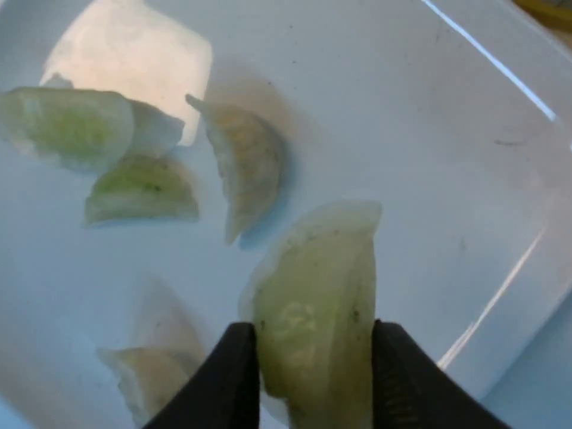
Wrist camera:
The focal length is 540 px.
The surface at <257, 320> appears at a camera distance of 11.3 cm.
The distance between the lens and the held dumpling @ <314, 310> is 10.7 cm.
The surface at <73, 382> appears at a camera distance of 23.5 cm.
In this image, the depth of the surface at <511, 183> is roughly 20.4 cm.
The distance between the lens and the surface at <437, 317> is 20.8 cm.
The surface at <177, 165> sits 22.8 cm from the camera.
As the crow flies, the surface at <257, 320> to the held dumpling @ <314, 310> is 1.3 cm.
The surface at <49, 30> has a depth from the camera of 23.9 cm.
